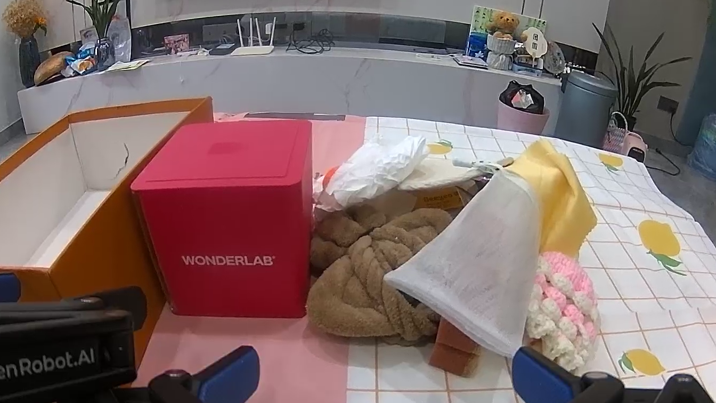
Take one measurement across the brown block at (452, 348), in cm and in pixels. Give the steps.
True size ≈ 3.0 cm
Opposite edges: (434, 343), (478, 355)
Size in pixels = √((478 − 434)² + (355 − 343)²) = 46 px
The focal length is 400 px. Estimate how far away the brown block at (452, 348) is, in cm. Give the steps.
Depth = focal length × true size ÷ size in pixels = 400 × 3.0 ÷ 46 = 26.1 cm
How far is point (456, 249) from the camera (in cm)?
25.4
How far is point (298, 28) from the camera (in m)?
1.693
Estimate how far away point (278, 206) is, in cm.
23.4
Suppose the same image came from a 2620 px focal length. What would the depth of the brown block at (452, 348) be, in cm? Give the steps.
Depth = focal length × true size ÷ size in pixels = 2620 × 3.0 ÷ 46 = 170.9 cm
